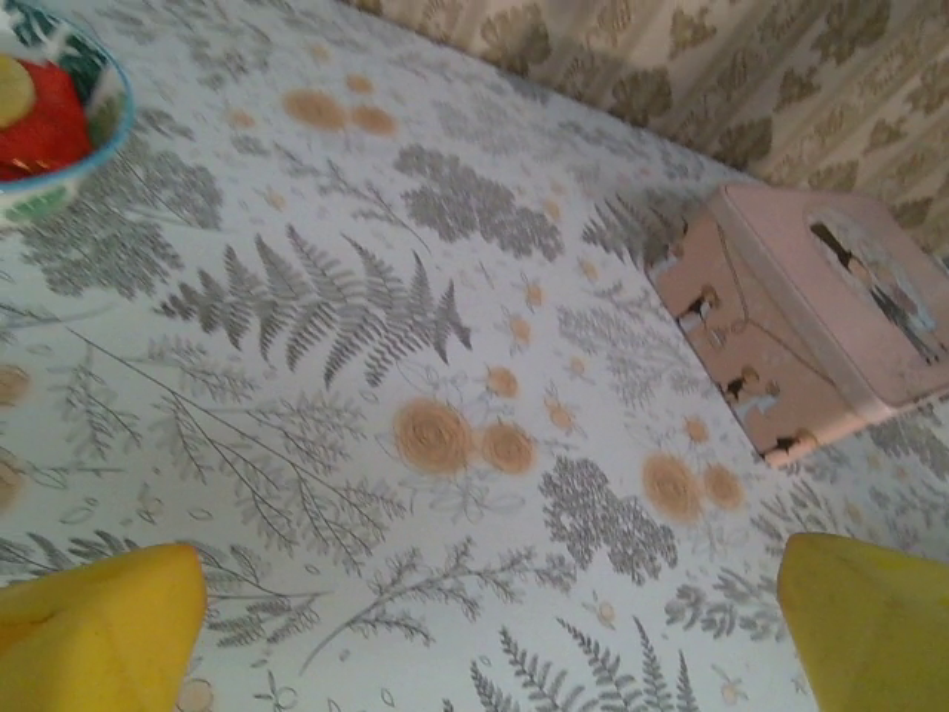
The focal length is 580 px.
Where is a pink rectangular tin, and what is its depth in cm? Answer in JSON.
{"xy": [808, 304], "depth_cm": 34.5}
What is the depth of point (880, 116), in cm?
60.8
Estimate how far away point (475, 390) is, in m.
0.310
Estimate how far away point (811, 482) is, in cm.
39.2
